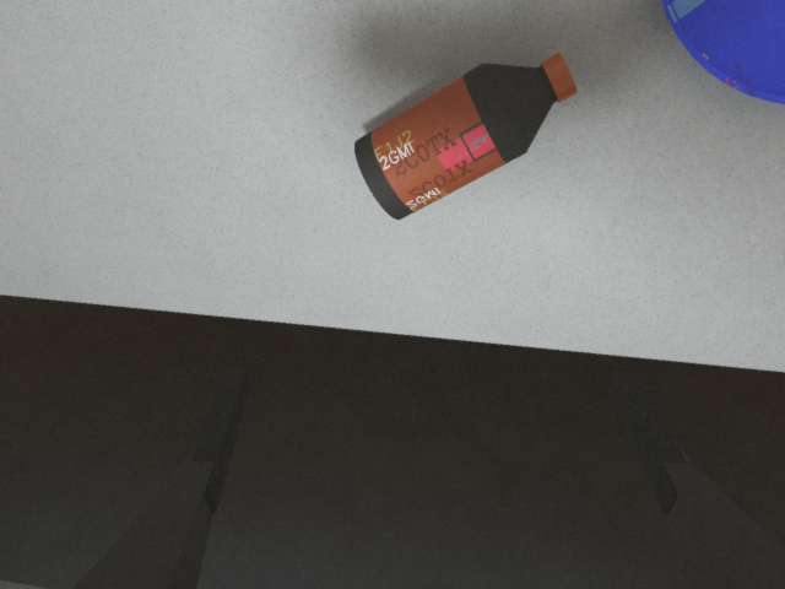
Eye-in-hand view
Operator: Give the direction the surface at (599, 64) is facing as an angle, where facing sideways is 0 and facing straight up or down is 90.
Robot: 90°
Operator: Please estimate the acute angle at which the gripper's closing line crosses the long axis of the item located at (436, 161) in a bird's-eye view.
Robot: 32°
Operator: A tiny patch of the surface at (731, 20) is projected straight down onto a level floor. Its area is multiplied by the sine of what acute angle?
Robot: 72°
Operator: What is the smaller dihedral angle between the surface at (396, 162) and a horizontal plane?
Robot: 15°
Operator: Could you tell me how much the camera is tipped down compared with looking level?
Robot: 62°
